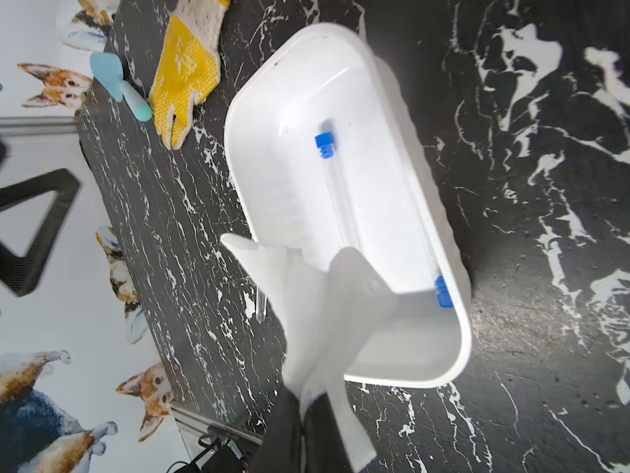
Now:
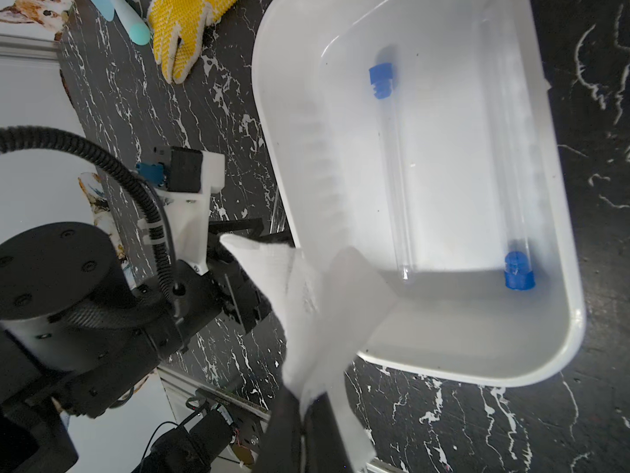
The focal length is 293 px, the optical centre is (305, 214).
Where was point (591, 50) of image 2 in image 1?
[465, 118]
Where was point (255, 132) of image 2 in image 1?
hidden
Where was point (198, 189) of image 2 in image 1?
moved
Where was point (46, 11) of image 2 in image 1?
[68, 94]
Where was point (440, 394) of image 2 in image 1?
[411, 406]
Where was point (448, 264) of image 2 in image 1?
[398, 288]
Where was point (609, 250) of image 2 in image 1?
[508, 268]
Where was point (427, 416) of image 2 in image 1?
[404, 429]
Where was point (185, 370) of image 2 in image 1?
[197, 408]
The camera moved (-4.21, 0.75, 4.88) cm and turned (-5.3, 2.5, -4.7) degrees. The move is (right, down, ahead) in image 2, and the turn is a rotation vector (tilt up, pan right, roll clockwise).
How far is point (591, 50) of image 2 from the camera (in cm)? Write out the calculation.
In image 1: (465, 118)
Lens distortion: small, but non-square pixels can throw off triangulation
Depth: about 15.2 cm
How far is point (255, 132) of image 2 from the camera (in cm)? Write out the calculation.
In image 1: hidden, so can't triangulate
Depth: about 32.5 cm
